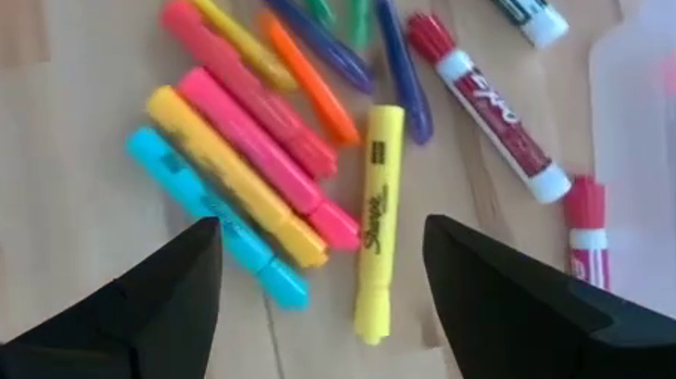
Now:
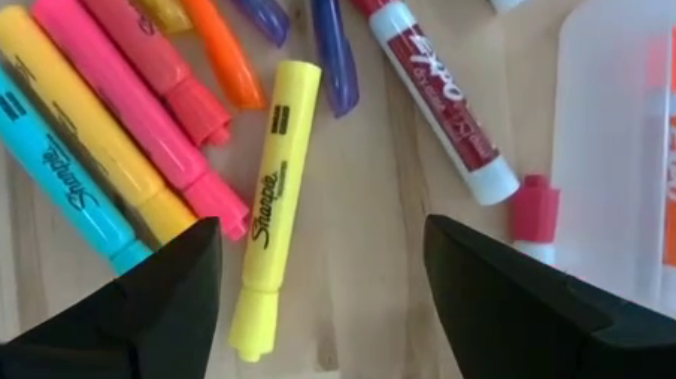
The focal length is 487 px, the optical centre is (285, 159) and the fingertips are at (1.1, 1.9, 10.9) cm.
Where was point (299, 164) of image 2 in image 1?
[395, 186]
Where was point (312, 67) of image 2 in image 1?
[398, 109]
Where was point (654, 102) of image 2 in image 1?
[672, 109]
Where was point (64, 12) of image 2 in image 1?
[204, 87]
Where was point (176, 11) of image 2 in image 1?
[286, 75]
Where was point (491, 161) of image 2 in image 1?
[546, 168]
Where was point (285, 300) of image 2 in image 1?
[395, 294]
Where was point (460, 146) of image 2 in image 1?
[520, 159]
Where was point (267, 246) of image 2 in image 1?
[379, 252]
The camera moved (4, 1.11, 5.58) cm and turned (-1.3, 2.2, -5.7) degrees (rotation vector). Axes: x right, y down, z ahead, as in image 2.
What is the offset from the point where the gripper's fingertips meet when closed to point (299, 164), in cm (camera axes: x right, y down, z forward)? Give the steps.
Match in image 1: (395, 186)
Lens distortion: small
Without the rotation = (395, 186) rotated by (1.3, -2.2, 5.7) degrees = (373, 185)
Disparity in x = 373 - 299 = 74 px
Pixels from centre = 373 - 285 = 88 px
Depth = (focal length * move right - pixels from centre * move ahead) / disparity = (487 * 4 - 88 * 5.58) / 74 = (1948 - 491.04) / 74 = 1456.96 / 74 = 19.7 cm
Right of the camera = (x - centre x) * depth / focal length = (299 - 285) * 19.7 / 487 = 0.6 cm
Down from the camera = (y - centre y) * depth / focal length = (164 - 159) * 19.7 / 487 = 0.2 cm
Offset = (right, down, depth) - fingertips = (0.6, 0.2, 19.7) - (1.1, 1.9, 10.9) = (-0.5, -1.7, 8.8) cm
Would the fingertips close on that exact spot? no
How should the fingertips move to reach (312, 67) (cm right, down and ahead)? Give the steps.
Match in image 1: (398, 109)
Lens distortion: small
Without the rotation = (398, 109) rotated by (1.3, -2.2, 5.7) degrees = (384, 109)
Disparity in x = 384 - 312 = 72 px
Pixels from centre = 384 - 285 = 99 px
Depth = (focal length * move right - pixels from centre * move ahead) / disparity = (487 * 4 - 99 * 5.58) / 72 = (1948 - 552.42) / 72 = 1395.58 / 72 = 19.4 cm
Right of the camera = (x - centre x) * depth / focal length = (312 - 285) * 19.4 / 487 = 1.1 cm
Down from the camera = (y - centre y) * depth / focal length = (67 - 159) * 19.4 / 487 = -3.7 cm
Offset = (right, down, depth) - fingertips = (1.1, -3.7, 19.4) - (1.1, 1.9, 10.9) = (0.0, -5.6, 8.5) cm
Would the fingertips close on that exact spot? no
